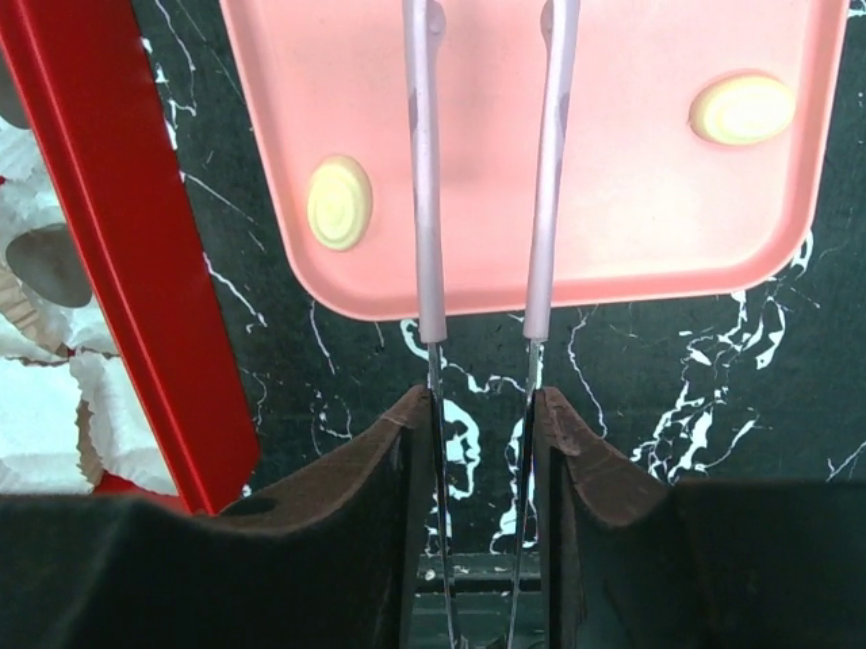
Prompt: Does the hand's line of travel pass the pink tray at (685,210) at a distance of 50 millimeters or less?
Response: no

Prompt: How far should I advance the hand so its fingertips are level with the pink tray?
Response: about 118 millimeters

